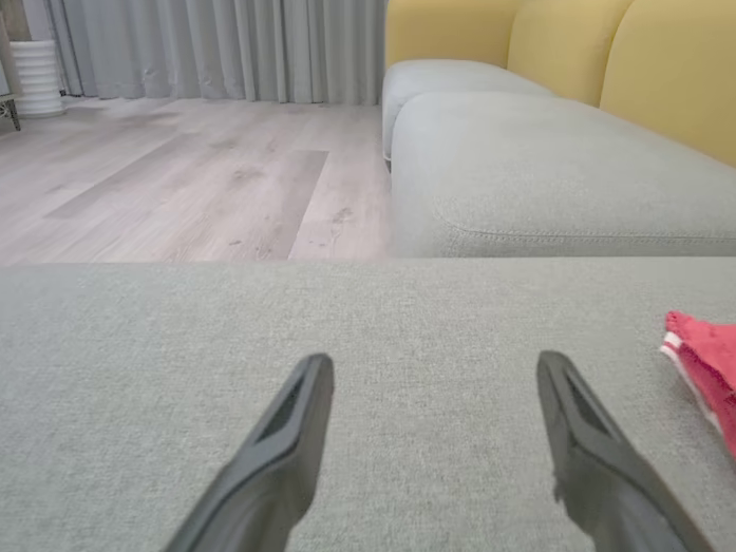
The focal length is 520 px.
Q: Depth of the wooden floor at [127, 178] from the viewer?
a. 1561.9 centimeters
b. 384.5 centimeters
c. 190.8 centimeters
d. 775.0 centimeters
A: c
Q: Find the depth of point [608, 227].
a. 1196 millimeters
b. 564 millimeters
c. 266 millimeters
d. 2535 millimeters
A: b
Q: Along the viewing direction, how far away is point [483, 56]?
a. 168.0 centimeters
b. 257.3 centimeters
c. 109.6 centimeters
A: b
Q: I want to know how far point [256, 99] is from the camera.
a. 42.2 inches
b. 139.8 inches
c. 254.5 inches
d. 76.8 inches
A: b
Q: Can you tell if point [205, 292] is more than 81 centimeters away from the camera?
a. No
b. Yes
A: a
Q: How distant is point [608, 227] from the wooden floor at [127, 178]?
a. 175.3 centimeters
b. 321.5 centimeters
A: a
